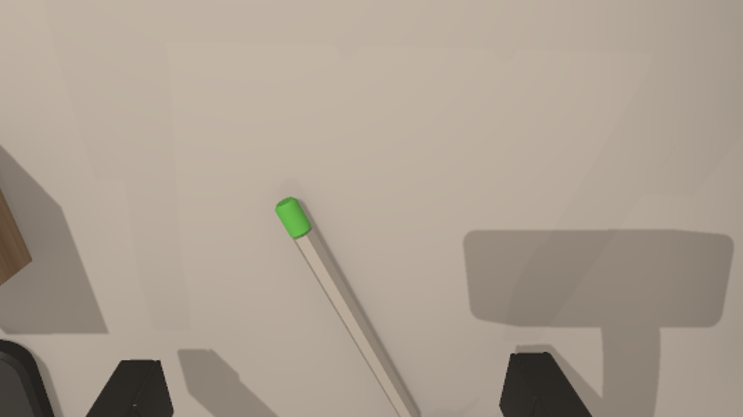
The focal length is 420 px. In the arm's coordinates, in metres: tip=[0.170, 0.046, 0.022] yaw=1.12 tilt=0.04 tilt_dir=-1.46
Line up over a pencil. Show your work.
Pencil: at (345, 306)
Going straight down, the gripper lands at: (337, 344)
Gap right in the picture ≈ 0.003 m
Gap up in the picture ≈ 0.022 m
Picture right, in the arm's axes = (cos(yaw), sin(yaw)) = (cos(1.12), sin(1.12)) = (0.436, 0.900)
Picture up, in the arm's axes = (-sin(yaw), cos(yaw)) = (-0.900, 0.436)
Move = gap right × picture right + gap up × picture up = 0.003 × (0.436, 0.900) + 0.022 × (-0.900, 0.436) = (-0.018, 0.012) m
Target = tip + move = (0.170, 0.046) + (-0.018, 0.012) = (0.152, 0.058) m
Length of the move = √((-0.018)² + 0.012²) = 0.022 m
Lined up to begin with (within 0.02 m)? 0.022 ≥ 0.02, so no
